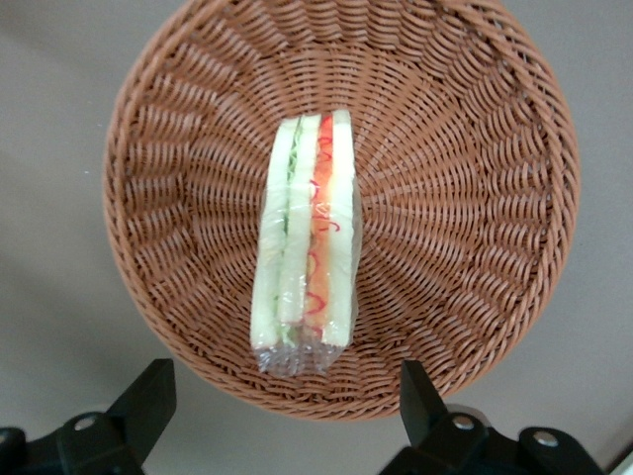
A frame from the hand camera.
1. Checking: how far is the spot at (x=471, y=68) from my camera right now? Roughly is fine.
9 inches
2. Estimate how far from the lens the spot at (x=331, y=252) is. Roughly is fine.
8 inches
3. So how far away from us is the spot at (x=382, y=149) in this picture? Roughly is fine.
10 inches
